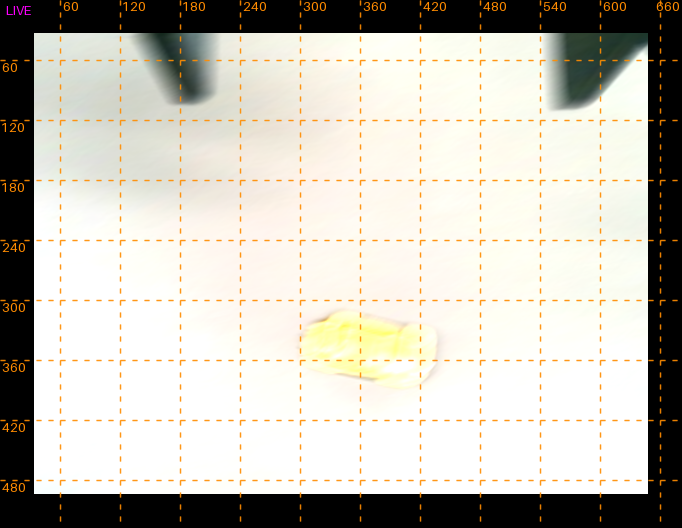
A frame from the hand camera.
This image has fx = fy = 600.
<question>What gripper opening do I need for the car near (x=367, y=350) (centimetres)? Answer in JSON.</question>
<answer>{"answer_cm": 4.3}</answer>
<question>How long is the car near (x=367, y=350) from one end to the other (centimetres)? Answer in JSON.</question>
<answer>{"answer_cm": 10.7}</answer>
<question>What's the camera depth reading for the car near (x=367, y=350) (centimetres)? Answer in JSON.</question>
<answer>{"answer_cm": 53.5}</answer>
